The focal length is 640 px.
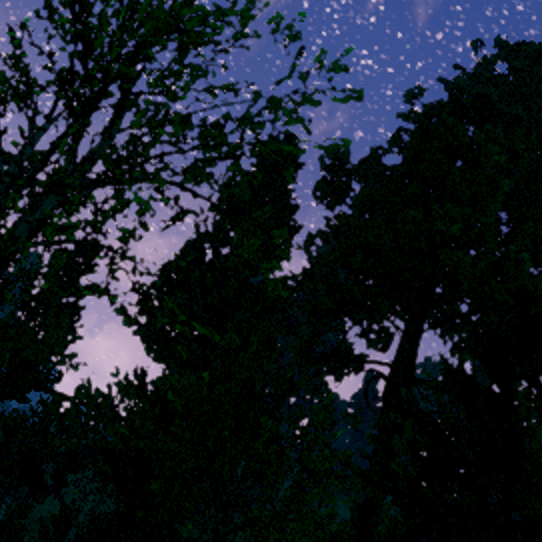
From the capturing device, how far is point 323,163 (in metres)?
47.0

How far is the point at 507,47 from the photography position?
57553 mm

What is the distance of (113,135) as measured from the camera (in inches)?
869

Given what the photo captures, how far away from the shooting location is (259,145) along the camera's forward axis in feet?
70.5

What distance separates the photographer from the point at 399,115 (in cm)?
2604
